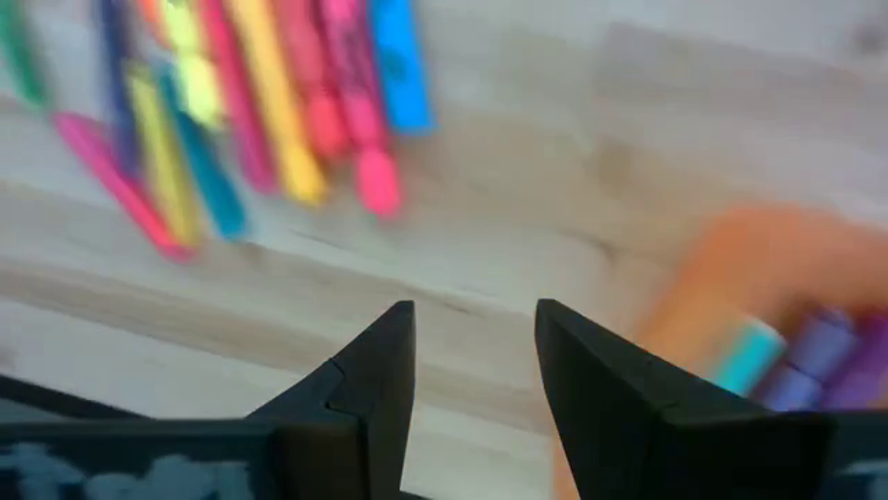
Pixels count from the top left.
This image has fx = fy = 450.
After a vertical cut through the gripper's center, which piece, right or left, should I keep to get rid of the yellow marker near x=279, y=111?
Right
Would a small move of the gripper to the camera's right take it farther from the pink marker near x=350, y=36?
Yes
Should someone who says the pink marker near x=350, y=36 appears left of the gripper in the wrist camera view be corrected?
No
